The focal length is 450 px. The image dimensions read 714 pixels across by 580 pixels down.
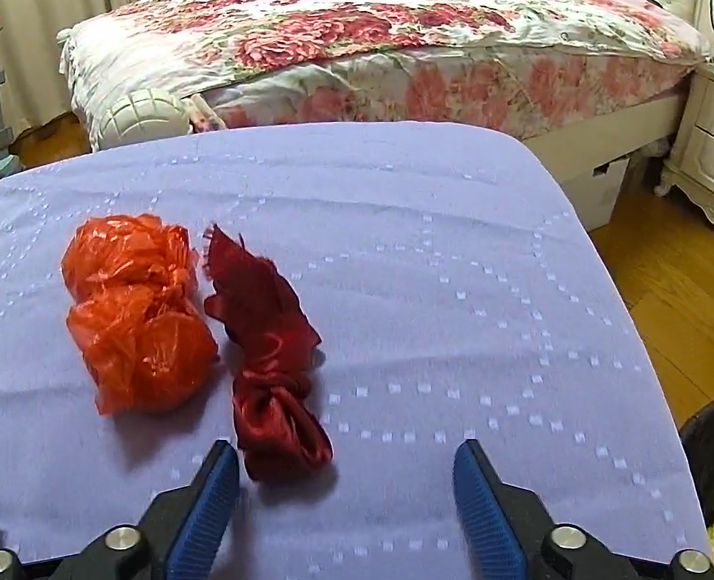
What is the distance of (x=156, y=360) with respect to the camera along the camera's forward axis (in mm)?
124

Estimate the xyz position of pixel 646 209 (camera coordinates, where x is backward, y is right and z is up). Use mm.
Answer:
(-1321, 995, 303)

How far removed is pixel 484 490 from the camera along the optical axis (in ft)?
0.289

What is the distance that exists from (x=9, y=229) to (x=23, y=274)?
6.7 cm

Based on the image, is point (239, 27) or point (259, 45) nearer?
point (259, 45)

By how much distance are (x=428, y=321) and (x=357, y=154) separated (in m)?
0.130

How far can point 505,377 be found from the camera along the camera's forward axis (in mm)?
139

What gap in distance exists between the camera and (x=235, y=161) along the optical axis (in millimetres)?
252

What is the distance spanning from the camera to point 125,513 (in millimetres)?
109

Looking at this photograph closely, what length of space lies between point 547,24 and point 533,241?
76.1 cm

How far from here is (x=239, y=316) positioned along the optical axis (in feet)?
0.422

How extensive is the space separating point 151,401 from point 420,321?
0.094 metres

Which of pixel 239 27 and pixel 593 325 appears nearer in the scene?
pixel 593 325

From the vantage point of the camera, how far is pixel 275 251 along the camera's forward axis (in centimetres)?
19.0

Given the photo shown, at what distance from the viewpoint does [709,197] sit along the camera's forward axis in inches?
47.46

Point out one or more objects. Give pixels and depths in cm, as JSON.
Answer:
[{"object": "bed", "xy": [382, 25], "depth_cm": 53.8}, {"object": "desk", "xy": [418, 274], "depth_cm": 17.5}, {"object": "floor", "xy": [706, 297], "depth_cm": 102.8}]

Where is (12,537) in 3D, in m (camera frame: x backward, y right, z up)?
(-0.098, -0.112, -0.076)

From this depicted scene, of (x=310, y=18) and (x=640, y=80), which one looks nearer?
(x=310, y=18)
